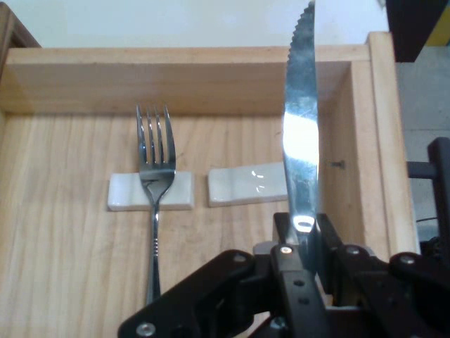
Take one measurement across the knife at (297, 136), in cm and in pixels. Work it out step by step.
Actual size ≈ 1.4 cm
Opposite edges: (283, 136), (318, 136)
Size in the image = 318 - 283 = 35 px
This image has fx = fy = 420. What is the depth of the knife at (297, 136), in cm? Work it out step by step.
Distance from the camera = focal length × actual size / size in the image = 420 × 1.4 / 35 = 16.8 cm
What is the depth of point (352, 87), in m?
0.320
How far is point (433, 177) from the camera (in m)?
0.346
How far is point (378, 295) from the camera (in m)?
0.108
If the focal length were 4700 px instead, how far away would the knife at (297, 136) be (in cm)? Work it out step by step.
Distance from the camera = focal length × actual size / size in the image = 4700 × 1.4 / 35 = 188.0 cm
